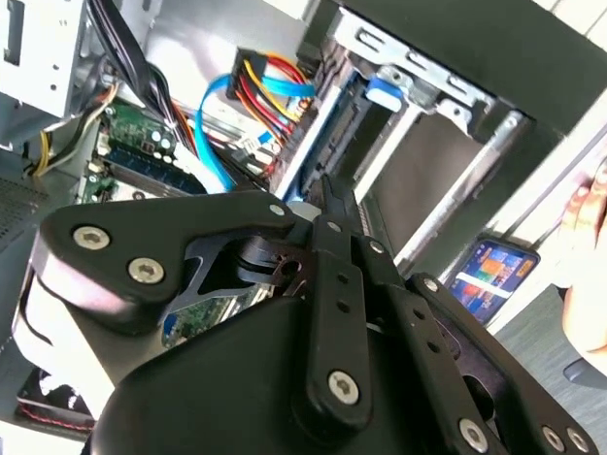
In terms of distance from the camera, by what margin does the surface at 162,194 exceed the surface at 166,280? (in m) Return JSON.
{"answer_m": 0.29}

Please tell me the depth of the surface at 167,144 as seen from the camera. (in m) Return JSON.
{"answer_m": 0.34}

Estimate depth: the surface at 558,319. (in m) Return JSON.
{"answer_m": 1.66}

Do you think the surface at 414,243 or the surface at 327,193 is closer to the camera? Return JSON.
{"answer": "surface at 327,193"}

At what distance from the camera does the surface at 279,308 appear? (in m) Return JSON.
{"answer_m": 0.08}

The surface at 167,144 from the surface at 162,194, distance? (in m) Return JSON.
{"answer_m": 0.05}

